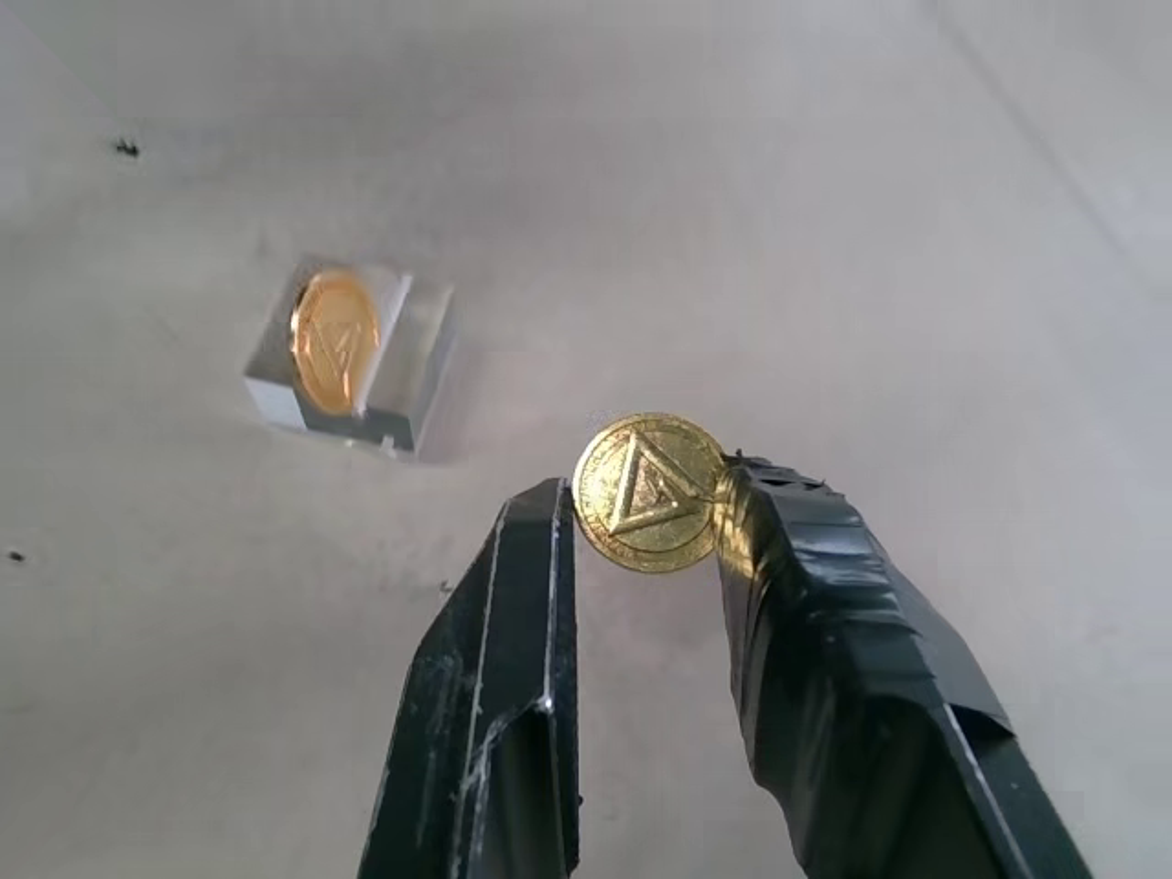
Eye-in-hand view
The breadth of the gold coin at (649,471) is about 0.019 meters.
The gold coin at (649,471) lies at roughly 0.099 meters from the camera.
